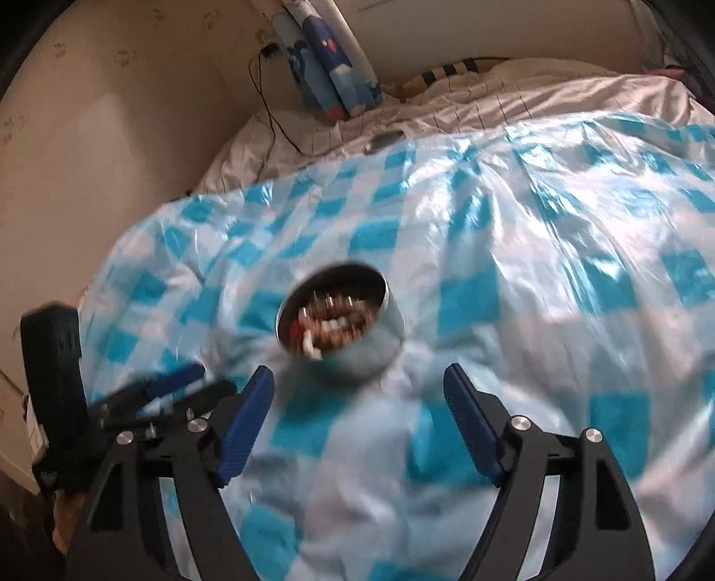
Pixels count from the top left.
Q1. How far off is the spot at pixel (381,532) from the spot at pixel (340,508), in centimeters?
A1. ~3.1 centimeters.

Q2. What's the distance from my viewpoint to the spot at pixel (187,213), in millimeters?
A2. ~457 millimeters.

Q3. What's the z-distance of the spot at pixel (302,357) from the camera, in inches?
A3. ~7.6 inches.

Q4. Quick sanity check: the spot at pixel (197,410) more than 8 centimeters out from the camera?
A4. Yes.

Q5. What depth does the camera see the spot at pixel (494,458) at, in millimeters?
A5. ~63 millimeters.

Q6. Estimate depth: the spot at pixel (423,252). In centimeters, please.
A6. ~26.9 centimeters.

